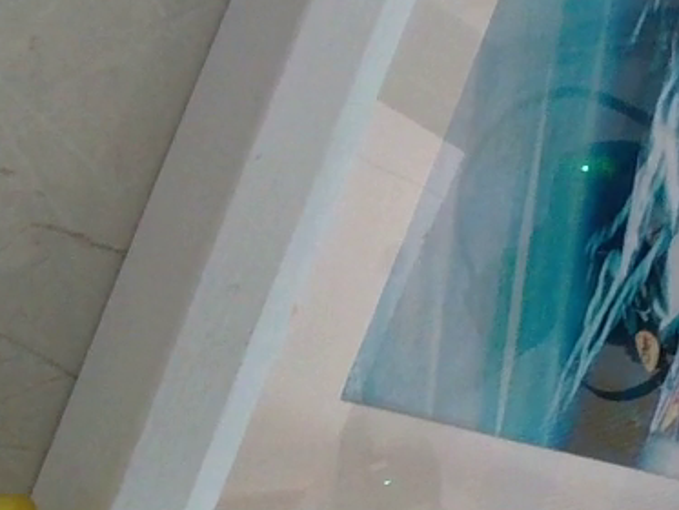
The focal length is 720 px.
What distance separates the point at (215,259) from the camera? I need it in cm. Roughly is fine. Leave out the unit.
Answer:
10
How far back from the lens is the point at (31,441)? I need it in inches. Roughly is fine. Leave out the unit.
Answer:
4
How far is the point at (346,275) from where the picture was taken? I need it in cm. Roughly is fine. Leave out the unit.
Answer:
14
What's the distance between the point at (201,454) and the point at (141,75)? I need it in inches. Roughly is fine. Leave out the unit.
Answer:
2
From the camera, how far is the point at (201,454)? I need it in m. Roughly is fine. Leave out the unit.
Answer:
0.10
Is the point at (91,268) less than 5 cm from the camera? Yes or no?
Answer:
No
